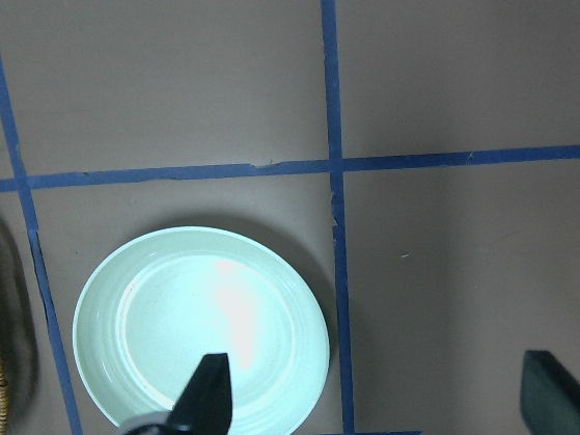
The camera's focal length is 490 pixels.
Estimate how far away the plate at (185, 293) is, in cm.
37.2
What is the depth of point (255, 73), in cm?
34.5
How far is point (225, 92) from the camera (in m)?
0.349
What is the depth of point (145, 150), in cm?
36.0
